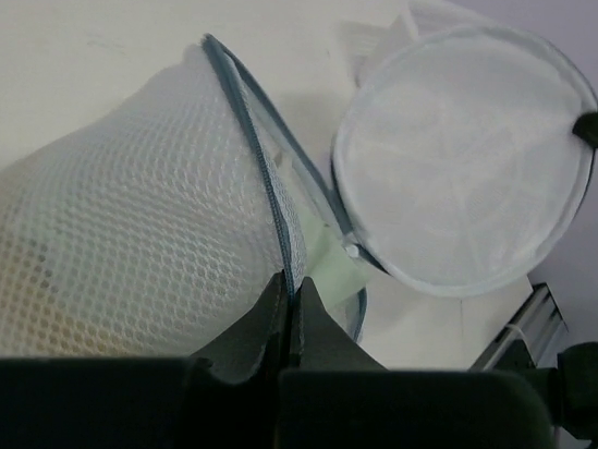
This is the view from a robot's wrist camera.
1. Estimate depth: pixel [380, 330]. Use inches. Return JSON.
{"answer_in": 15.8}
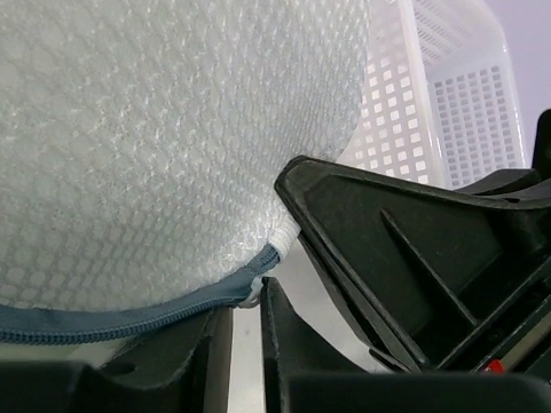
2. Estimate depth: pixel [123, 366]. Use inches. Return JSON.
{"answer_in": 2.9}
